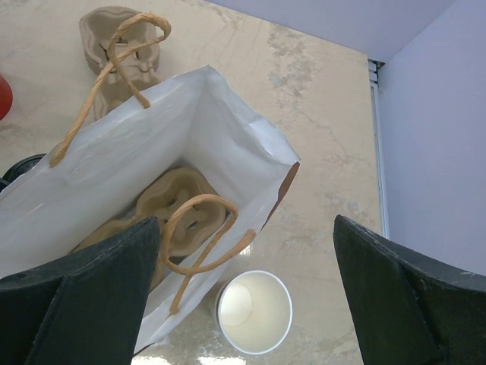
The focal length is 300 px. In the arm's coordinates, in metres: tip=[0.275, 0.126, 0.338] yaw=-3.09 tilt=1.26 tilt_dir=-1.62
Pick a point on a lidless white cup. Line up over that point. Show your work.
Lidless white cup: pixel (252, 312)
Spot straight below the gripper: (186, 274)
Error right in the image ≈ 0.095 m
Error up in the image ≈ -0.052 m
Image right, in the arm's axes = (cos(yaw), sin(yaw)) = (cos(-3.09), sin(-3.09)) = (-0.999, -0.052)
Image up, in the arm's axes = (-sin(yaw), cos(yaw)) = (0.052, -0.999)
Move = error right × image right + error up × image up = 0.095 × (-0.999, -0.052) + (-0.052) × (0.052, -0.999) = (-0.098, 0.047) m
Goal = tip + move = (0.275, 0.126) + (-0.098, 0.047) = (0.177, 0.173) m
Distance to move = √((-0.098)² + 0.047²) = 0.109 m
Lined up before the move (within 0.02 m)? 0.109 ≥ 0.02, so no
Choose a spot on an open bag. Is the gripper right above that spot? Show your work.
Open bag: pixel (191, 129)
Spot straight below the gripper: (186, 274)
Error right in the image ≈ -0.020 m
Error up in the image ≈ 0.147 m
Image right, in the arm's axes = (cos(yaw), sin(yaw)) = (cos(-3.09), sin(-3.09)) = (-0.999, -0.052)
Image up, in the arm's axes = (-sin(yaw), cos(yaw)) = (0.052, -0.999)
Move = error right × image right + error up × image up = -0.020 × (-0.999, -0.052) + 0.147 × (0.052, -0.999) = (0.028, -0.146) m
Goal = tip + move = (0.275, 0.126) + (0.028, -0.146) = (0.303, -0.020) m
Distance to move = √(0.028² + (-0.146)²) = 0.149 m
Lined up (within 0.02 m)? 0.149 ≥ 0.02, so no
